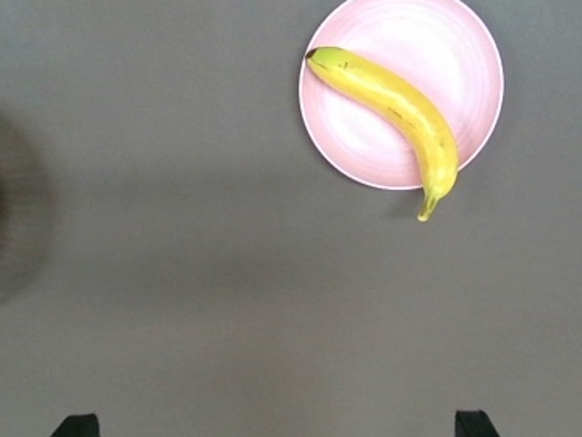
Tell me the distance from the viewpoint to the spot at pixel (47,20).
A) 32 centimetres
B) 9 centimetres
C) 17 centimetres
D) 61 centimetres
D)

Please determine how far apart the spot at pixel (406,128) and the spot at pixel (486,73) are.
A) 5 centimetres
B) 10 centimetres
B)

Tell me the distance between the camera and the spot at pixel (486,73).
A) 490 centimetres
B) 118 centimetres
C) 58 centimetres
D) 241 centimetres
C)

Along the viewing direction, how far away is the spot at pixel (262,103)?
A) 30 centimetres
B) 258 centimetres
C) 126 centimetres
D) 62 centimetres
D)

how far away is the spot at pixel (511,198) from the camera in this shot
A) 173 centimetres
B) 290 centimetres
C) 103 centimetres
D) 62 centimetres
D)

Range to the spot at pixel (125,80)?
A) 128 centimetres
B) 265 centimetres
C) 62 centimetres
D) 30 centimetres
C)

Which sits further from the lens, the spot at pixel (19,342) or the spot at pixel (406,128)?
A) the spot at pixel (406,128)
B) the spot at pixel (19,342)
B)

Based on this photo, what's the distance between the spot at pixel (19,342) and the spot at pixel (262,103)?
A) 76 centimetres
B) 39 centimetres
B)

